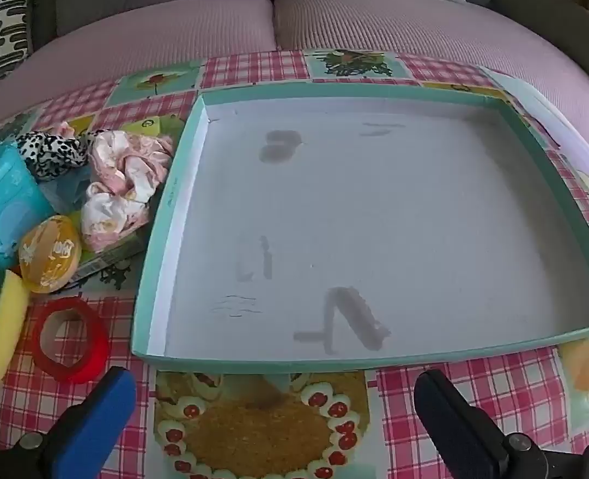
- nearest pick (the surface at (339, 264), the surface at (201, 415)): The surface at (201, 415)
- estimated 3D distance, the surface at (251, 307) to the surface at (306, 240): 0.05 m
- estimated 3D distance, the surface at (379, 372) to the surface at (339, 264): 0.07 m
